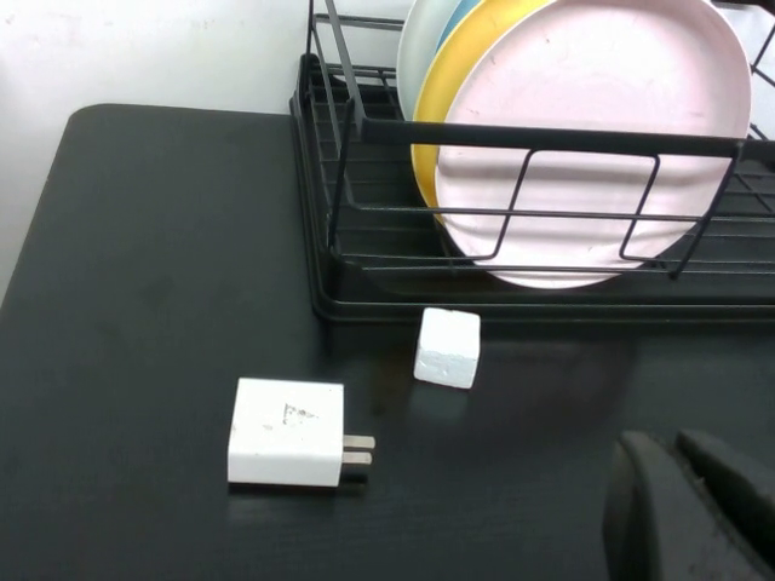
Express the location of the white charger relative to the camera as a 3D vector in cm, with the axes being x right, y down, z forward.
(-4.5, 6.2, 34.4)
